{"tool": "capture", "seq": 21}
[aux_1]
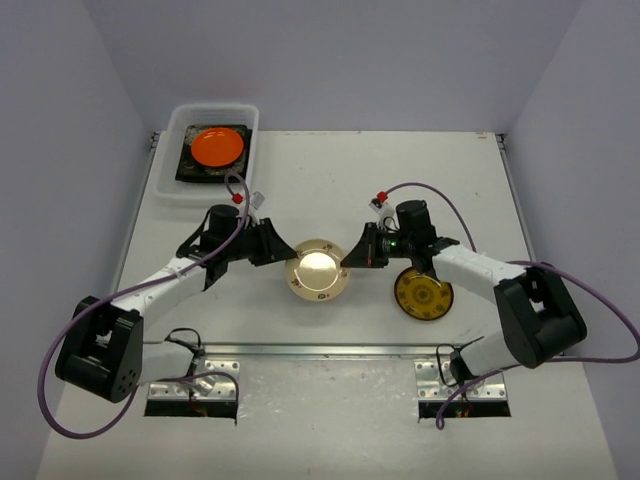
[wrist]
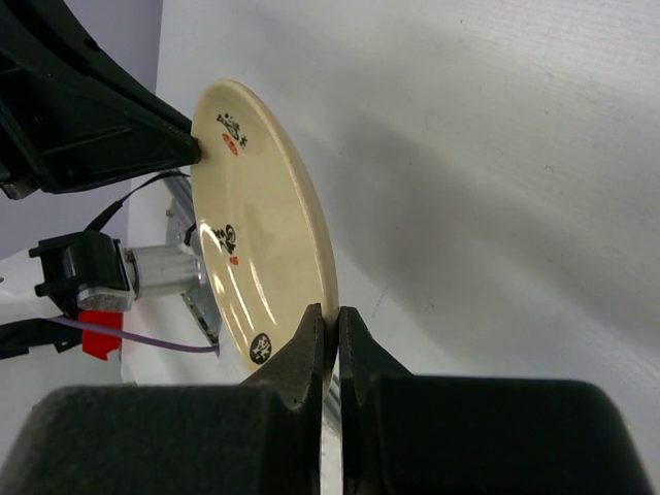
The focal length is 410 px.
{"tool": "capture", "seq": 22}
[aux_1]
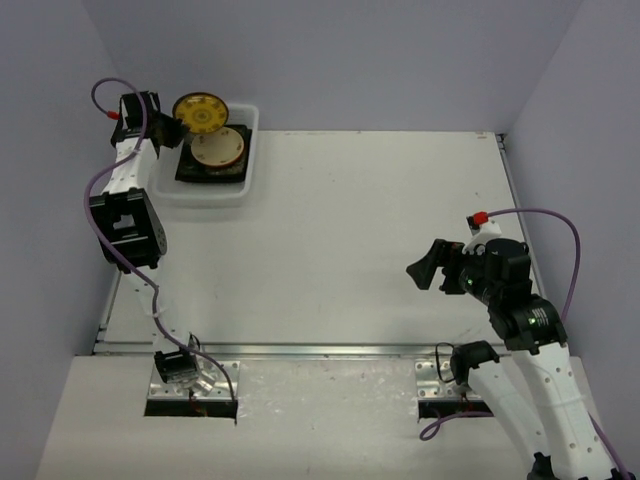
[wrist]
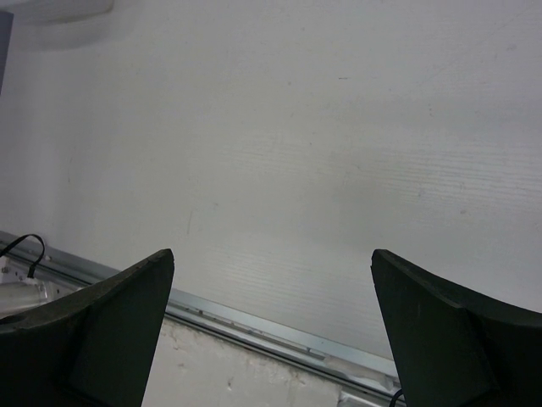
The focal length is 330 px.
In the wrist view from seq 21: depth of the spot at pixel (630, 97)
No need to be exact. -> Around 16 centimetres.
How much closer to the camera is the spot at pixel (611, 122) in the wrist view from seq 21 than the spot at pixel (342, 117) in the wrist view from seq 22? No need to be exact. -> 18 centimetres.
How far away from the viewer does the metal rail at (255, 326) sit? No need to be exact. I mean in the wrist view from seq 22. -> Around 38 centimetres.
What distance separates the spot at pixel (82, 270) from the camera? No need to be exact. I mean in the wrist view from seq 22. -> Around 51 centimetres.
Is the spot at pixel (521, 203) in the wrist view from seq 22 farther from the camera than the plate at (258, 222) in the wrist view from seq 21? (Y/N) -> Y.
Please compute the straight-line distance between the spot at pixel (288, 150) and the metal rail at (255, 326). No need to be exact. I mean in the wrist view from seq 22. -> Around 20 centimetres.
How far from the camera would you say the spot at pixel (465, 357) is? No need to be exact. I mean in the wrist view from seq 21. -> Around 24 centimetres.
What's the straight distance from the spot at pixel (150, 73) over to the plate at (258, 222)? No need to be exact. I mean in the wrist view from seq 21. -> Around 55 centimetres.
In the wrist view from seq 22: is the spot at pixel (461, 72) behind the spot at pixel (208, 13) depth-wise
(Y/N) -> N.
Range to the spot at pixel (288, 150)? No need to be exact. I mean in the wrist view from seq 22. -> Around 37 centimetres.
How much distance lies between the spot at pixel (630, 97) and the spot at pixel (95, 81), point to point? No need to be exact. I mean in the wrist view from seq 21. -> Around 24 centimetres.
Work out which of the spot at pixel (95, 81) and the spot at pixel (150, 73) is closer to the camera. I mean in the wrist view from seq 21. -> The spot at pixel (95, 81).
